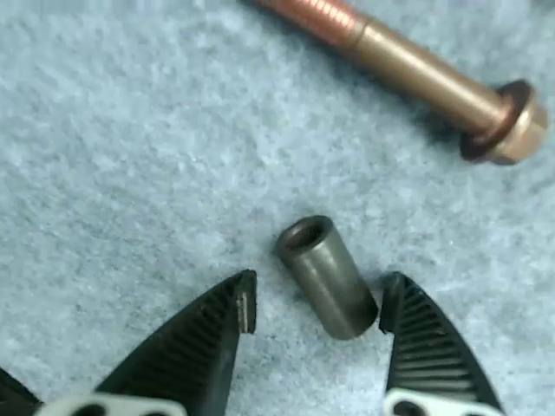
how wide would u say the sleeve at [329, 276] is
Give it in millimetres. around 17mm
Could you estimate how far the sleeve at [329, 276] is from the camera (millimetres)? around 108mm
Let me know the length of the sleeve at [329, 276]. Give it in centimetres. around 3.8cm
